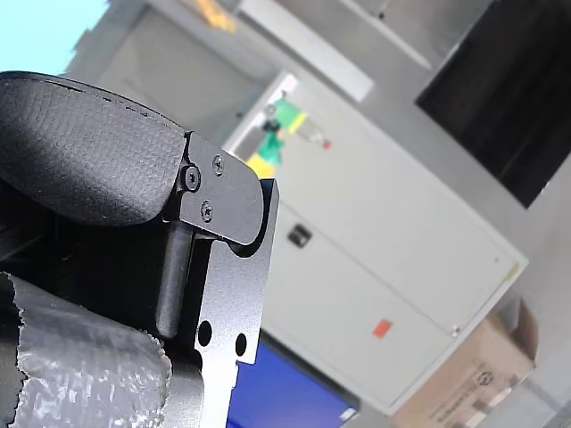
[request] Guess how far point (561, 246) is from the lens. (in centimetres)
[reply] Depth: 201 centimeters.
[request] Estimate depth: point (194, 21). (in centimetres)
[reply] Approximately 151 centimeters.
[request] Tell me the distance from the camera to point (278, 372). (in centimetres)
[reply] About 185 centimeters.
[request] Roughly how far is point (222, 92) from point (528, 139) in the actual scene in centimetres?
[reply] The distance is about 100 centimeters.
